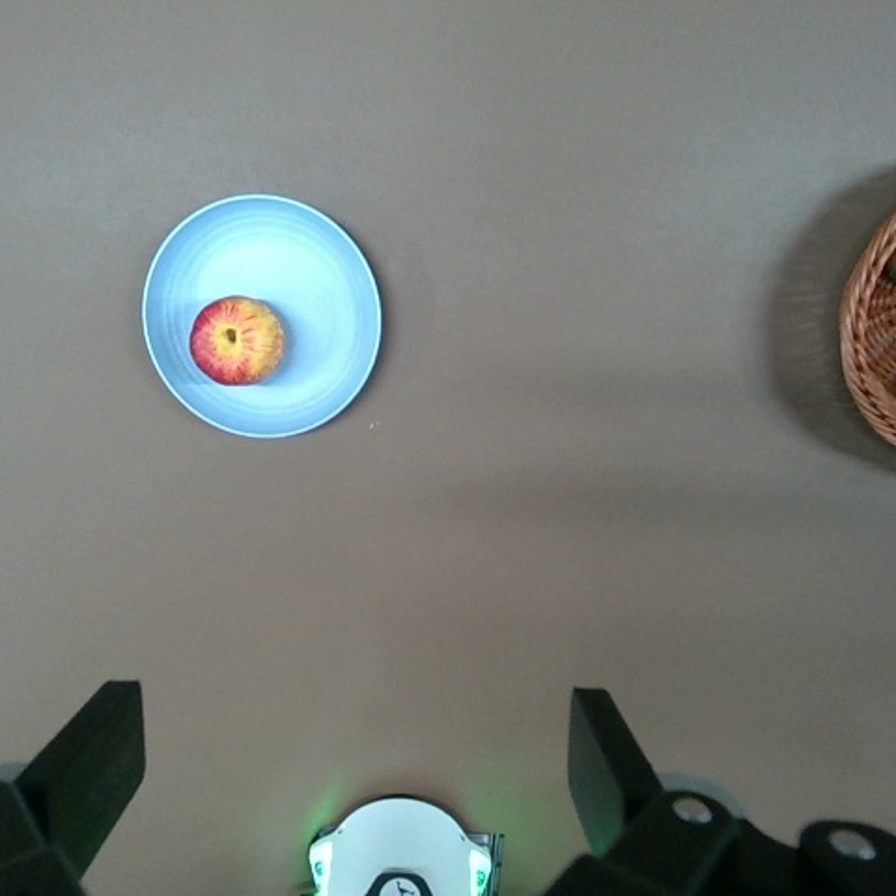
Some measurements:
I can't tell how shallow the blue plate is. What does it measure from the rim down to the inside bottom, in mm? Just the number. 21
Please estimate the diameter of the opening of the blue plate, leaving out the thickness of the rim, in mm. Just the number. 186
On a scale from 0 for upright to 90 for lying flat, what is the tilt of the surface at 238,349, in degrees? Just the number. 83
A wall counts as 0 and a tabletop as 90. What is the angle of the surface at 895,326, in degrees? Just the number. 85
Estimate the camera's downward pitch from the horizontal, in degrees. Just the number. 76
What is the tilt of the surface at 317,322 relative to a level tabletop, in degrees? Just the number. 3
